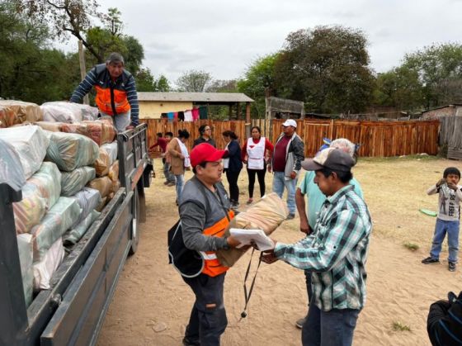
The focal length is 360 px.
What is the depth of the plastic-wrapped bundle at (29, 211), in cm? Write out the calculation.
Edges: (40, 193), (16, 231)
Real size: about 20.9 cm
Apparent size = sqrt((40 - 16)^2 + (231 - 193)^2) = 45 px
Distance from the camera = focal length * real size / apparent size = 360 * 20.9 / 45 = 167.2 cm
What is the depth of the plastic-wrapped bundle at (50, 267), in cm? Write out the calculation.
Edges: (61, 237), (36, 289)
Real size: about 28.0 cm
Apparent size = sqrt((61 - 36)^2 + (289 - 237)^2) = 58 px
Distance from the camera = focal length * real size / apparent size = 360 * 28.0 / 58 = 173.8 cm
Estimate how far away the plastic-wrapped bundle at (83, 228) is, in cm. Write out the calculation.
Edges: (64, 244), (99, 212)
Real size: about 30.8 cm
Apparent size = sqrt((99 - 64)^2 + (244 - 212)^2) = 47 px
Distance from the camera = focal length * real size / apparent size = 360 * 30.8 / 47 = 235.9 cm
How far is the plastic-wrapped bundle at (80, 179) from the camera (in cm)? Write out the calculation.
Edges: (61, 184), (95, 175)
Real size: about 24.0 cm
Apparent size = sqrt((95 - 61)^2 + (184 - 175)^2) = 35 px
Distance from the camera = focal length * real size / apparent size = 360 * 24.0 / 35 = 246.9 cm
